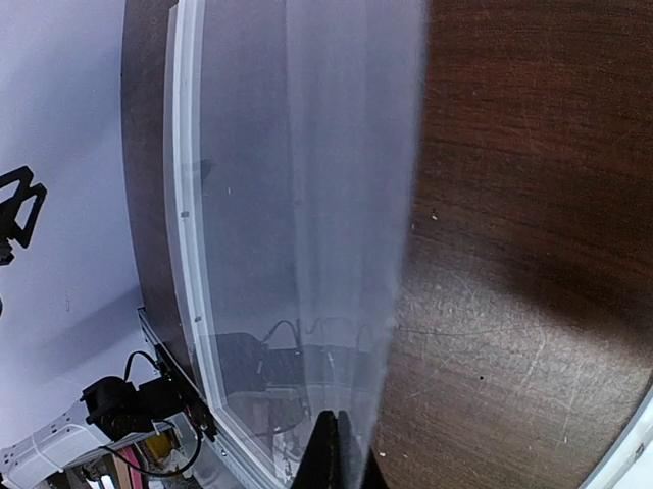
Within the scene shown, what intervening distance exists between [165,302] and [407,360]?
37.7 cm

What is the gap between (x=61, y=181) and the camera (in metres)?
0.43

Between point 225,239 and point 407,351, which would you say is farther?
point 225,239

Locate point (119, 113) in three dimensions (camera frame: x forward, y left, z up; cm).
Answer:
(46.7, 34.7, 21.1)

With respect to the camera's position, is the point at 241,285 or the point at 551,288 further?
the point at 241,285

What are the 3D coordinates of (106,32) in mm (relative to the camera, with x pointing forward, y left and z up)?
(418, 375, 352)

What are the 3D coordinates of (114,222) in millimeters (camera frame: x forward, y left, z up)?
(512, 370, 34)

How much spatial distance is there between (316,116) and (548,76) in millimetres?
97

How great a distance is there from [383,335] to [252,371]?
0.496 ft

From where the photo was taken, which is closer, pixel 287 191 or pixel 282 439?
pixel 287 191

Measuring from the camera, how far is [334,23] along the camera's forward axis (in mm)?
128

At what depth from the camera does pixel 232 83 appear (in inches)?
7.84

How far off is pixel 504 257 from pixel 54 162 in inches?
23.86

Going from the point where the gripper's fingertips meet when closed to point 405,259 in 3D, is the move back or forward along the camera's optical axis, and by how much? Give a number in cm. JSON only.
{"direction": "forward", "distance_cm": 4.3}

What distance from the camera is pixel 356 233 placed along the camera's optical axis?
0.15 metres

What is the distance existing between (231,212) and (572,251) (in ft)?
0.67

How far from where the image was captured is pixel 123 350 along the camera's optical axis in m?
0.58

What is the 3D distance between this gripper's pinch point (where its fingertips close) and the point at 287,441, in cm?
18.8

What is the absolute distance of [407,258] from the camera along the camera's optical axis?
135mm

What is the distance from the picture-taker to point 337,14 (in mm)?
127

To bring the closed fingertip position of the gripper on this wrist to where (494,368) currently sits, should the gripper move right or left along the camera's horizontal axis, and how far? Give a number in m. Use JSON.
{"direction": "right", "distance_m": 0.060}

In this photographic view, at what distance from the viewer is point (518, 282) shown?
0.341 ft

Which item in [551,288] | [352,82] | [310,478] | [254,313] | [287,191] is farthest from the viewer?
[254,313]

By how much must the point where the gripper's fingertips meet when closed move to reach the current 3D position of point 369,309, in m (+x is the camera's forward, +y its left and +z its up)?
(0.057, -0.015, 0.025)

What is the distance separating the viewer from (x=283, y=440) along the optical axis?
0.25 metres

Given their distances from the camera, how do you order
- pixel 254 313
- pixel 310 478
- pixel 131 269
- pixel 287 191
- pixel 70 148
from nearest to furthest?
1. pixel 310 478
2. pixel 287 191
3. pixel 254 313
4. pixel 70 148
5. pixel 131 269

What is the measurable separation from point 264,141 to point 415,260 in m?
0.11
